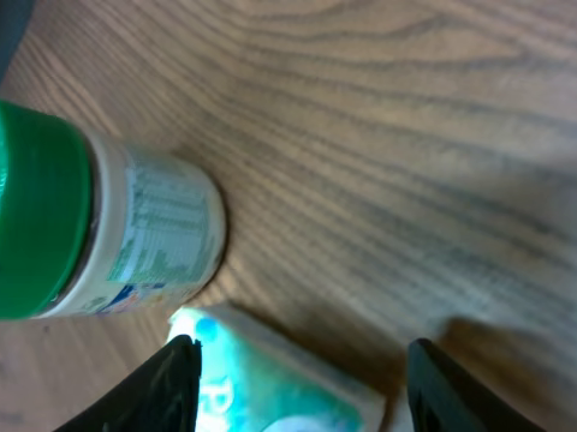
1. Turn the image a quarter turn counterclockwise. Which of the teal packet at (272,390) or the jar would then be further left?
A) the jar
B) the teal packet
A) the jar
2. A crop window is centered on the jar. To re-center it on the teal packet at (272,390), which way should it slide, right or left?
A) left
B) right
B) right
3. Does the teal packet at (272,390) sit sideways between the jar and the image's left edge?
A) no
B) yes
A) no
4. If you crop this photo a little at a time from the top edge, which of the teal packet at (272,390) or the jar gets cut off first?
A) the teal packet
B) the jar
B) the jar
